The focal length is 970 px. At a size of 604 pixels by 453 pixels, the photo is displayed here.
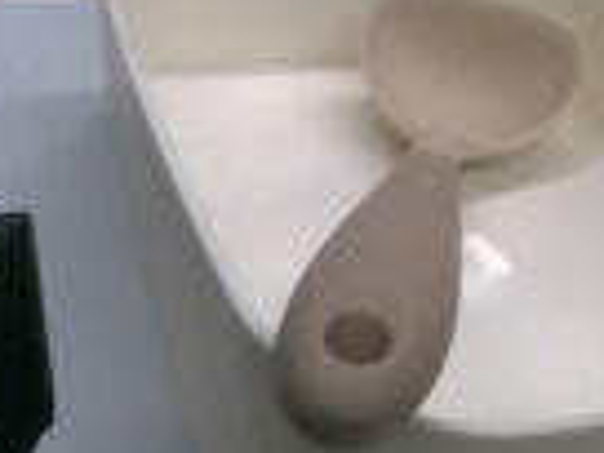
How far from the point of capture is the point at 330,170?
34.6 cm

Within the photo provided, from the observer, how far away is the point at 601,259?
12.56 inches

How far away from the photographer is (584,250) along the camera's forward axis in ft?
1.06

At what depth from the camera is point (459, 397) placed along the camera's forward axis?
0.27m

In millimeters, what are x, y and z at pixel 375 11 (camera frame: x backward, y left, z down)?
(-366, -29, -82)

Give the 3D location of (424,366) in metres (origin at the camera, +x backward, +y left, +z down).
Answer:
(-0.120, -0.015, 0.017)

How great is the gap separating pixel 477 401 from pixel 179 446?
0.264 ft

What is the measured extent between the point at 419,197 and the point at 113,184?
0.17m

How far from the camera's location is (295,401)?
11.3 centimetres

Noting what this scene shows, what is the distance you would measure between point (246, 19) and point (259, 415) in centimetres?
25.3

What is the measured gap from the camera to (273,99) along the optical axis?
0.38m

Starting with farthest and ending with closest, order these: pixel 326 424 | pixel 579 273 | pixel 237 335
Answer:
1. pixel 579 273
2. pixel 237 335
3. pixel 326 424

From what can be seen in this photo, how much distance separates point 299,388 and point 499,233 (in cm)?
22.4

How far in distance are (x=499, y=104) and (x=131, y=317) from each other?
16.5cm

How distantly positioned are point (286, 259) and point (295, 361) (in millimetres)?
189

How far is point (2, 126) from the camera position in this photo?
35.0 cm

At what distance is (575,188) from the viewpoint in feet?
1.15

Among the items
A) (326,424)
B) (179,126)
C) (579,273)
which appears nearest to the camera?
(326,424)

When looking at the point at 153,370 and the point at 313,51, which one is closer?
the point at 153,370

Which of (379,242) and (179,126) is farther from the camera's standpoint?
(179,126)

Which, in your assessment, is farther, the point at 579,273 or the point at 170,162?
the point at 579,273

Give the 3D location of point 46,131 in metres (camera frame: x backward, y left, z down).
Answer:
(-0.352, 0.090, -0.034)

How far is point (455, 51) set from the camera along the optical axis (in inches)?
14.57
